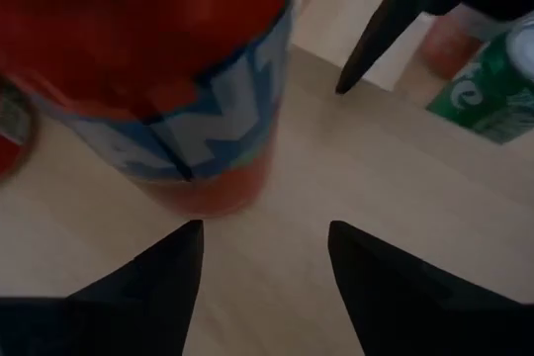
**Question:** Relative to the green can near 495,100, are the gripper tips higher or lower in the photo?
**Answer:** Lower.

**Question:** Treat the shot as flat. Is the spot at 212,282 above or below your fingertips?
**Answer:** Below.

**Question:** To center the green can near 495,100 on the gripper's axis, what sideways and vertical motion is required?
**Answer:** 158 mm right, 34 mm up.

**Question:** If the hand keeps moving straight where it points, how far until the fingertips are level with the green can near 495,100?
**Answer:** 118 mm.

